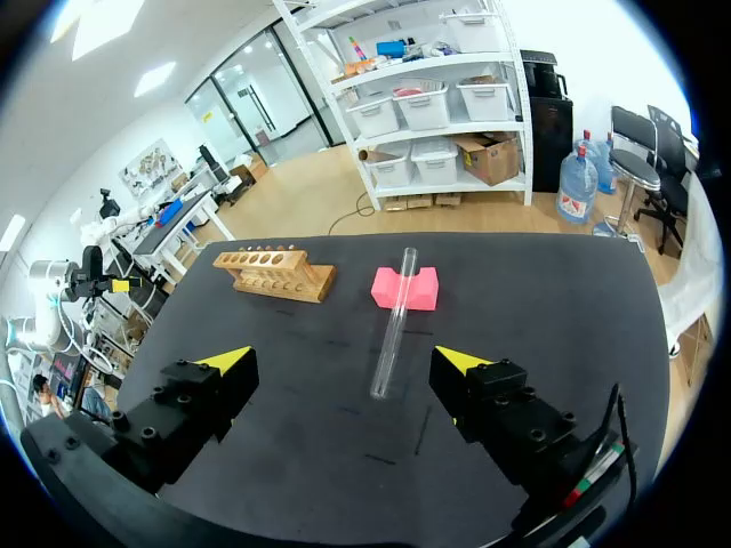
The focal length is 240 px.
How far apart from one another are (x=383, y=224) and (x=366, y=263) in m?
1.367

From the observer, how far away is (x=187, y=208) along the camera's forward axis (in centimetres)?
151.4

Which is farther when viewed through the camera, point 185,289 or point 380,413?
point 185,289

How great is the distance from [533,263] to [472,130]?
1182 mm

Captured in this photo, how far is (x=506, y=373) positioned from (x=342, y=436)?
0.239 meters

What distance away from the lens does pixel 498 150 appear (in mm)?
1117

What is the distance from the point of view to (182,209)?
1.600m

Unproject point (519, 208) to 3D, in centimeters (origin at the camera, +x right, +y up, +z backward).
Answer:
(112.5, 38.2, -129.3)

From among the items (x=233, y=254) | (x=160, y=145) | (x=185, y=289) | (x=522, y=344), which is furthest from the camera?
(x=160, y=145)

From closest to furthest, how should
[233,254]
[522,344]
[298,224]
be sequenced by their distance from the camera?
1. [522,344]
2. [233,254]
3. [298,224]

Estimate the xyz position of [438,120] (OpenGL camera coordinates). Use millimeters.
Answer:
(485, 806, -1100)

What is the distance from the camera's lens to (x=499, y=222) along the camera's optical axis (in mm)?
1296

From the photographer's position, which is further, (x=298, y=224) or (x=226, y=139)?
(x=226, y=139)

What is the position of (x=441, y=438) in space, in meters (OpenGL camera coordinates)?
(0.095, -0.181, -0.190)

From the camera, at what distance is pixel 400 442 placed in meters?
0.204

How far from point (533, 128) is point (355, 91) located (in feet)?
4.342

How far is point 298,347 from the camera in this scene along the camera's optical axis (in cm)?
33.9

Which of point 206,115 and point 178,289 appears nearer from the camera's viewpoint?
point 178,289

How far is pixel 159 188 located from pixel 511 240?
15.773ft

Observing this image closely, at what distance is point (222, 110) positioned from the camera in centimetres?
327.1

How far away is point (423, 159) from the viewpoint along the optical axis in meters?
1.354

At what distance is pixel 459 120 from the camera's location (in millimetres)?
1118

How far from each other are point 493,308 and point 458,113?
1.451 m
